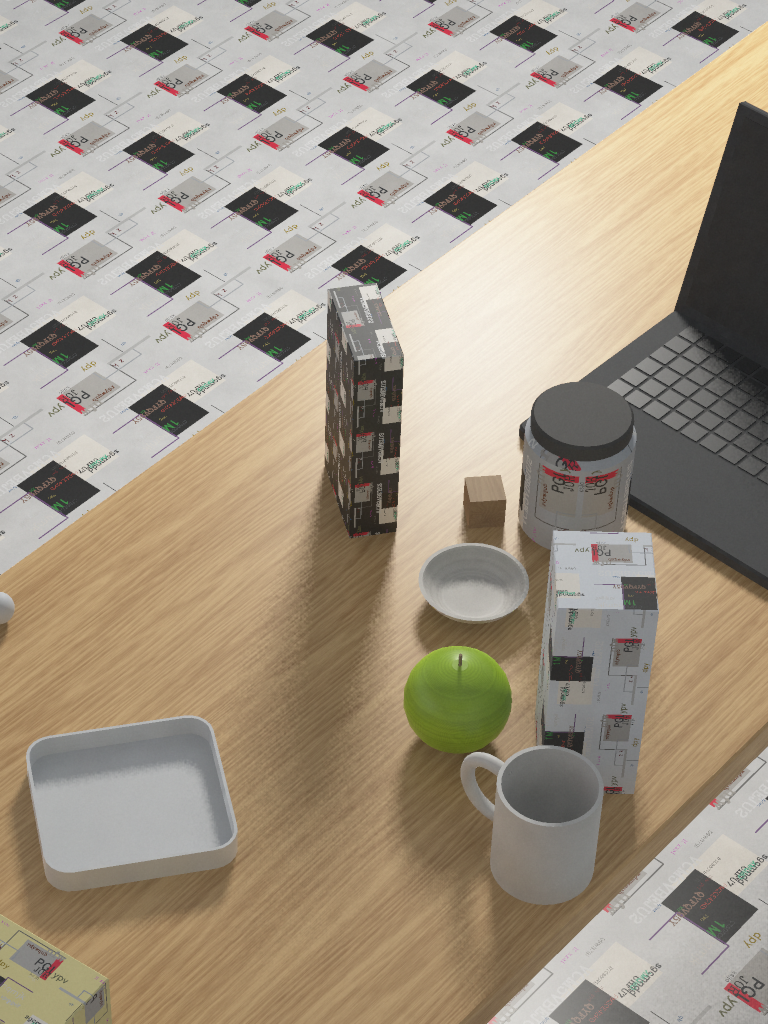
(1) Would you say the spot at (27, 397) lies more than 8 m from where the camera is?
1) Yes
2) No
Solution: 2) No
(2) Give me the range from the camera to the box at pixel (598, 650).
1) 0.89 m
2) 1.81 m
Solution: 2) 1.81 m
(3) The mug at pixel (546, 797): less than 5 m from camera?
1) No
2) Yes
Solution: 2) Yes
